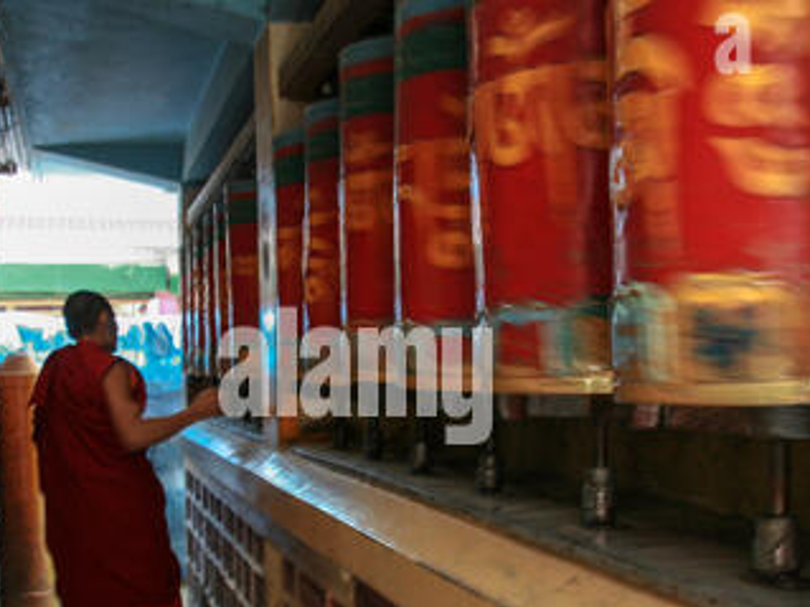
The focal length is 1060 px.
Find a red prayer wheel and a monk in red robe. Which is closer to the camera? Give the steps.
Red prayer wheel: pixel (369, 181), depth ~ 265.9 cm
Monk in red robe: pixel (110, 526), depth ~ 397.5 cm
Compare the depths: 265.9 < 397.5
Closer to the camera: red prayer wheel
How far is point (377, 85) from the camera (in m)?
2.63
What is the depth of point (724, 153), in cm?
175.0
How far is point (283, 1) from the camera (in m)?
3.39
